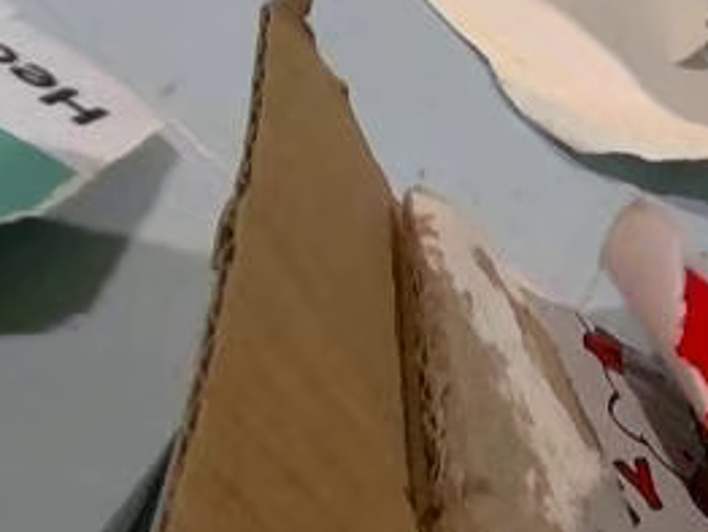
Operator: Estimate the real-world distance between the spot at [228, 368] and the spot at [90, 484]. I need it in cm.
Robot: Best guess: 3.0 centimeters.
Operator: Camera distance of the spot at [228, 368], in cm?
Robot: About 7.6 centimeters from the camera.
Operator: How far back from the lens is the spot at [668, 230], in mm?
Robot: 144 millimeters or so.
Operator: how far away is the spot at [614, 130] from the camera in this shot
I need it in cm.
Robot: It's about 18.4 centimeters away.
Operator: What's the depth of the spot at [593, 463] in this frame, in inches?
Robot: Roughly 3.8 inches from the viewpoint.
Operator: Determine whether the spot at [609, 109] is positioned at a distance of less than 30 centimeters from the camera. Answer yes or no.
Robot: yes
